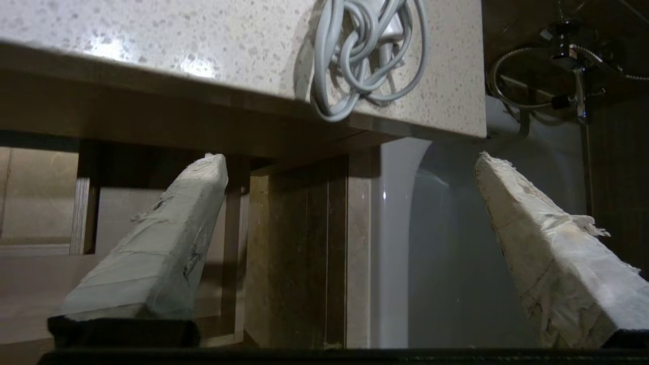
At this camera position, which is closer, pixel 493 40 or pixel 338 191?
pixel 338 191

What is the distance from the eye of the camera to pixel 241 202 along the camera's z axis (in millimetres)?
634

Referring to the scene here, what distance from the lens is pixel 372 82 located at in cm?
22.8

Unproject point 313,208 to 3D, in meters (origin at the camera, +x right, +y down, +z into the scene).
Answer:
(-0.026, 0.048, 0.617)

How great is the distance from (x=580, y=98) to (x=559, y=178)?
0.34 metres

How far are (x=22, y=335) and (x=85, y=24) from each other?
651 mm

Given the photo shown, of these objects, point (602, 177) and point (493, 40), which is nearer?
point (493, 40)

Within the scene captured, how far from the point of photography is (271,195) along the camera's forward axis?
2.630ft

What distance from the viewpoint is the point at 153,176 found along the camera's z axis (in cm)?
65.5

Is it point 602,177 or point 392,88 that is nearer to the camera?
point 392,88

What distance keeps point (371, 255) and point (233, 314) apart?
30.1 centimetres

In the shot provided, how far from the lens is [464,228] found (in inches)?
43.21

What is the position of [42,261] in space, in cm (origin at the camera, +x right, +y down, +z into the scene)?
(-49.6, 13.6, 56.3)

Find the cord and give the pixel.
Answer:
[362,56]

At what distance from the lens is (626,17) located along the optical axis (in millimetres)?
577

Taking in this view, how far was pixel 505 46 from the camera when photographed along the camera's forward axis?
0.68m

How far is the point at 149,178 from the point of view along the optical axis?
2.137 feet

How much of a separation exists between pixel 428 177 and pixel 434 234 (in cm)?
19.5
